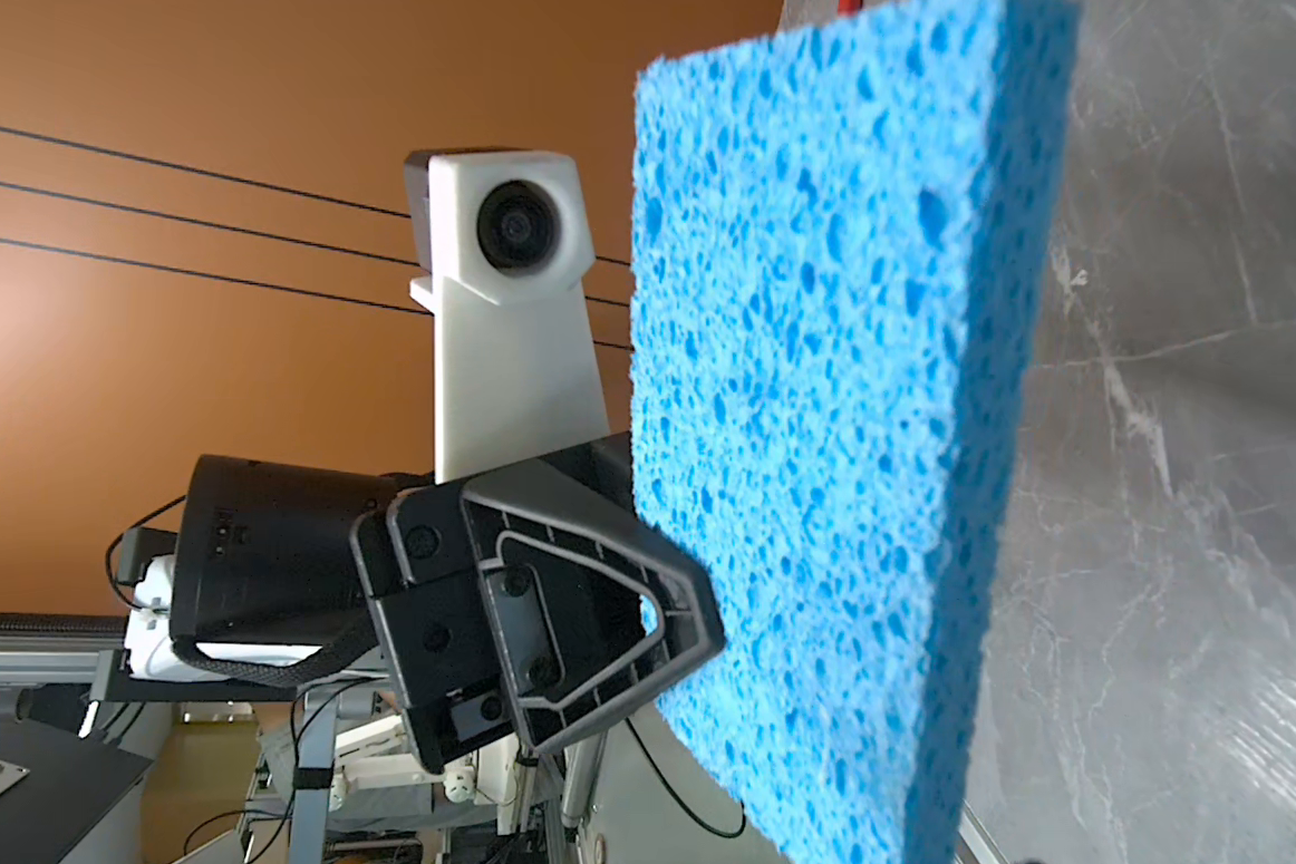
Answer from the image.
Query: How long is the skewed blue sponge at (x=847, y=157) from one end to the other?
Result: It's about 11.7 cm long.
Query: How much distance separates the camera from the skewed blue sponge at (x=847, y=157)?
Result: It's roughly 9.6 cm from the lens.
